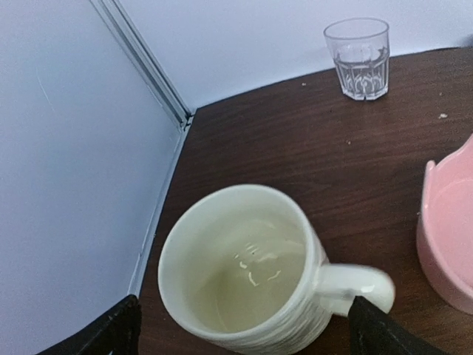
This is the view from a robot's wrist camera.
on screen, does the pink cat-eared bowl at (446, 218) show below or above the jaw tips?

The pink cat-eared bowl at (446, 218) appears above the jaw tips in the image.

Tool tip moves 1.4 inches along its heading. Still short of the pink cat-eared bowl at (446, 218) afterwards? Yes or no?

yes

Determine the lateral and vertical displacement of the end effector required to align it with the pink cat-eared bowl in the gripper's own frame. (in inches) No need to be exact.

To center the pink cat-eared bowl on the tool axis, the gripper moves 6 inches to the right and 0 inches up.

